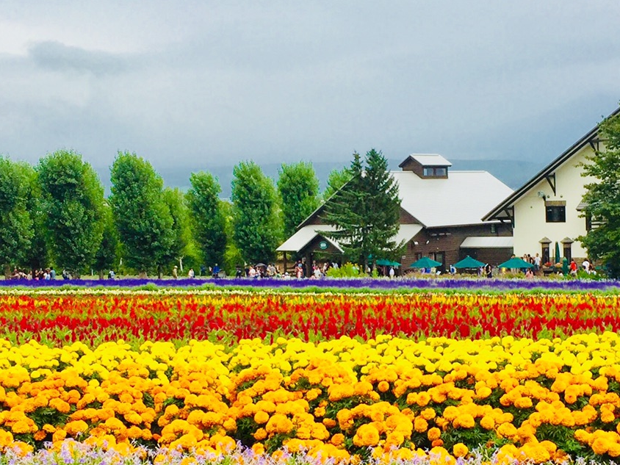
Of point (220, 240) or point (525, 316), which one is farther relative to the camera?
point (220, 240)

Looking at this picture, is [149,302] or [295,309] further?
[149,302]

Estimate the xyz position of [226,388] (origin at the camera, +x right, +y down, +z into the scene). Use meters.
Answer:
(-0.93, 1.77, 10.40)

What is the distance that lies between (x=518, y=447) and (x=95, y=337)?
885 centimetres

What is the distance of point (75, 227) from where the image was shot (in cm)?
6951

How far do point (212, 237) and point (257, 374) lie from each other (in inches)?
2608

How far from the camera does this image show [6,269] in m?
70.4

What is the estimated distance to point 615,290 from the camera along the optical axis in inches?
1187

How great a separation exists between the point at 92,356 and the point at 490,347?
513cm

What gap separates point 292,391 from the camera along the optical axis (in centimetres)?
1006

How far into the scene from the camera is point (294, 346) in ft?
39.4

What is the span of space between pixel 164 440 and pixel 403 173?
2401 inches

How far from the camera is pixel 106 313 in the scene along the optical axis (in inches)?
840

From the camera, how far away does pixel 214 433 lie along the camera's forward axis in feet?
32.9

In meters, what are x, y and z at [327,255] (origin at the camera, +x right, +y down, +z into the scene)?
(1.29, 1.63, 63.78)

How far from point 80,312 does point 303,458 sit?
570 inches

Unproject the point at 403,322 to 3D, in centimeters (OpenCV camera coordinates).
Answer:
(169, 162, 1608)

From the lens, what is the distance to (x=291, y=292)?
115 feet

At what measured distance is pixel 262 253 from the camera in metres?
75.5

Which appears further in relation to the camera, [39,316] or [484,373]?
[39,316]

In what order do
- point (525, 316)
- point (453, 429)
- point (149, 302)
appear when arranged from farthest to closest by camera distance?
point (149, 302) → point (525, 316) → point (453, 429)

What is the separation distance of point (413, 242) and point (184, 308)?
41.8 meters

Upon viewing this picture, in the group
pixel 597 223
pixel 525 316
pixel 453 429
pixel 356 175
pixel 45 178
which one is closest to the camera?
pixel 453 429
